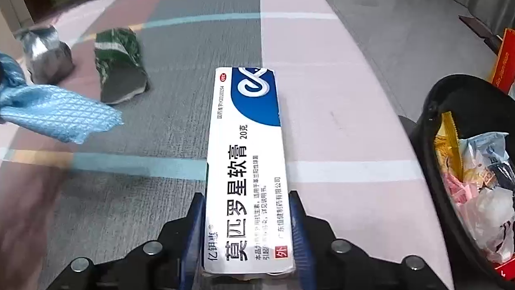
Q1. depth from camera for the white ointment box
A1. Looks like 125 millimetres.

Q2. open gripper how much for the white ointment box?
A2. My estimate is 38 millimetres.

